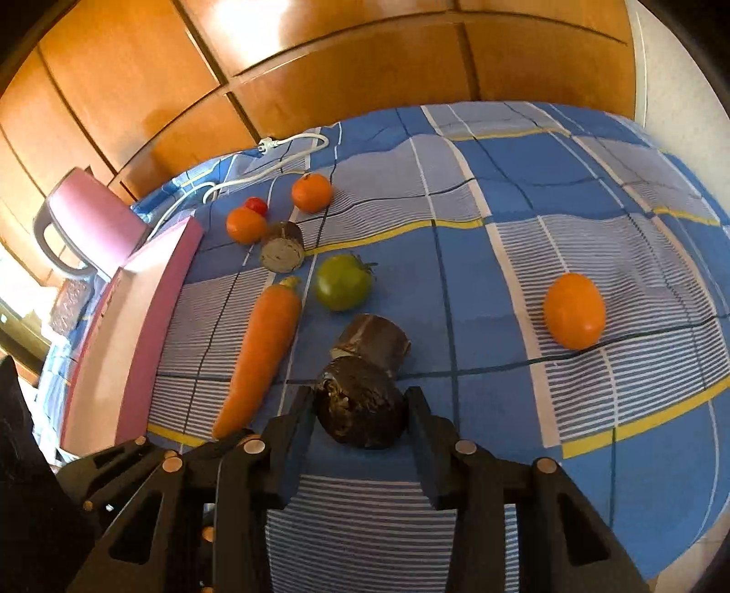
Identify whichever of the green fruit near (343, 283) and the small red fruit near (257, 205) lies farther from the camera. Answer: The small red fruit.
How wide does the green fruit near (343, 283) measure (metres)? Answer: 0.032 m.
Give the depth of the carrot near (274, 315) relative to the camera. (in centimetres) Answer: 15.5 cm.
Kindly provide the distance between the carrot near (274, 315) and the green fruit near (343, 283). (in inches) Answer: 1.7 in.
